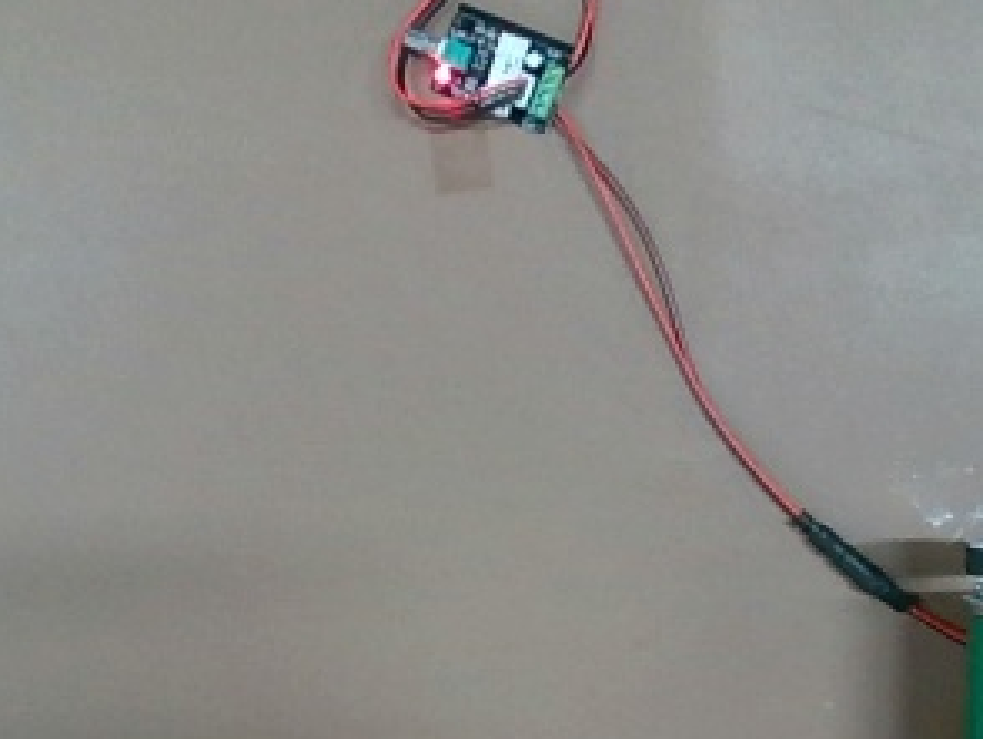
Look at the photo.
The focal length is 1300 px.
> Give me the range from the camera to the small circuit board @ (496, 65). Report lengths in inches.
Somewhere near 20.0 in.
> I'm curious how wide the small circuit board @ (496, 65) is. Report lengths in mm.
It measures about 33 mm.
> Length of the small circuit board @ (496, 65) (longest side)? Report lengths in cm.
It comes to about 5.0 cm.
